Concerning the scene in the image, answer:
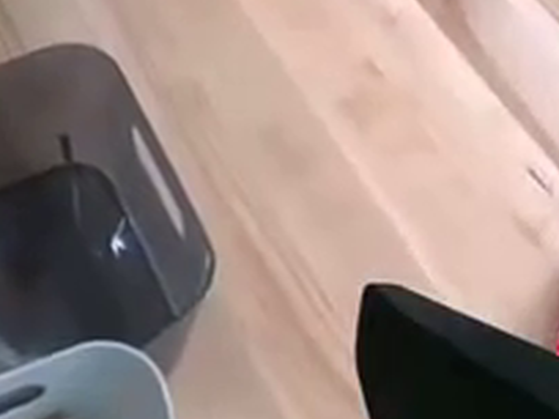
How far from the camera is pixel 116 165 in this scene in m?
0.425

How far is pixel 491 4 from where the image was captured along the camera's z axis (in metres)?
0.525

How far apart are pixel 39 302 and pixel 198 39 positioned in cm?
17.8

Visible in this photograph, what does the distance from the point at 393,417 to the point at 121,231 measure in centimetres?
33.6

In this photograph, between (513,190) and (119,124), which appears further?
(513,190)

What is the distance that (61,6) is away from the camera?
49.7 cm

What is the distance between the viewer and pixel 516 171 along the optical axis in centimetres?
47.1

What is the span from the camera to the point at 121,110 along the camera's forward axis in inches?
15.32

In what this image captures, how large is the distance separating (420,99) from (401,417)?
399 millimetres

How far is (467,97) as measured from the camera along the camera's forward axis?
0.490 meters

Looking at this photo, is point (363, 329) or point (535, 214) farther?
point (535, 214)

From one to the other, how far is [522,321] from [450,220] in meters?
0.056

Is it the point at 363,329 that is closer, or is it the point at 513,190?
the point at 363,329

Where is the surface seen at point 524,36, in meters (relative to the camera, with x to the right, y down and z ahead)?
(0.127, -0.094, 0.515)

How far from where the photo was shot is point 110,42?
487 mm

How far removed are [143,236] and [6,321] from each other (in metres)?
0.077

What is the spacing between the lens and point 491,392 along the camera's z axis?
0.278ft

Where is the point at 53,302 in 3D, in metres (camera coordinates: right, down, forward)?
(-0.105, 0.044, 0.404)

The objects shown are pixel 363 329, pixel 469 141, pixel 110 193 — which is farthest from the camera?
pixel 469 141

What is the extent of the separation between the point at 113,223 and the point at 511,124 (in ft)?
0.681

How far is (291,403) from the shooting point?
399mm

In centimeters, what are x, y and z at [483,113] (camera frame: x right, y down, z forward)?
(10.0, -5.0, 48.6)

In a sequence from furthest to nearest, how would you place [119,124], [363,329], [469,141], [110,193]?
1. [469,141]
2. [110,193]
3. [119,124]
4. [363,329]
